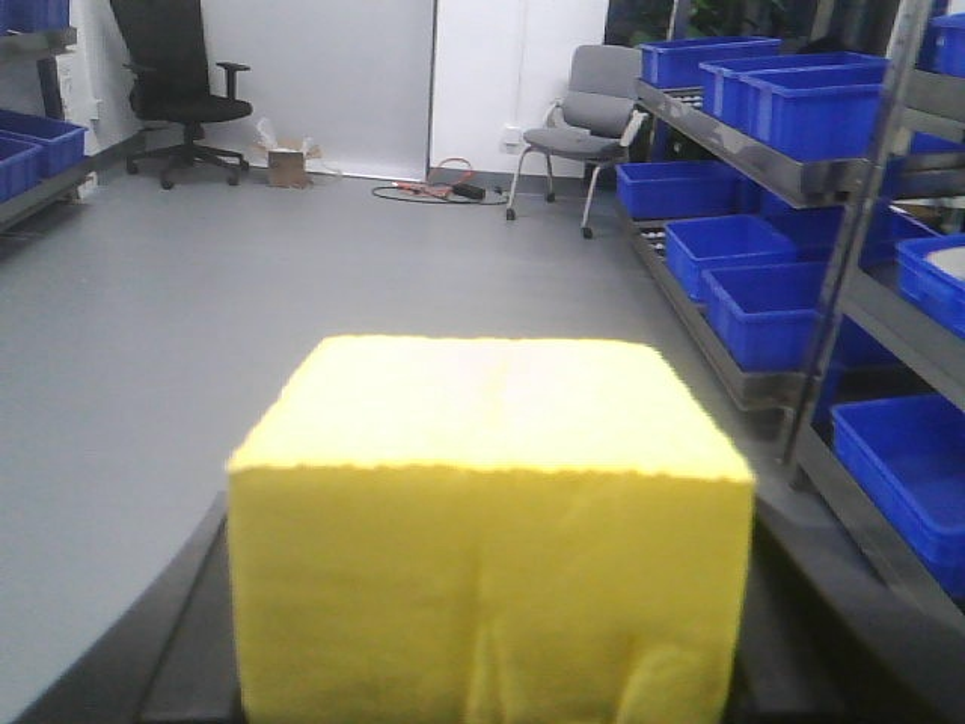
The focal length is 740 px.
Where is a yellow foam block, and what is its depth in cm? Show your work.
Location: (490, 454)
Endpoints: (229, 529), (751, 529)
Span in pixels = 751 - 229 = 522 px
Real span ≈ 5.2 cm
Distance = focal length · real span / span in pixels = 740 · 5.2 / 522 = 7.4 cm
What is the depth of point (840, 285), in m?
1.614
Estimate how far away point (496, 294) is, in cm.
283.8
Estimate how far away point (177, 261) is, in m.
2.872
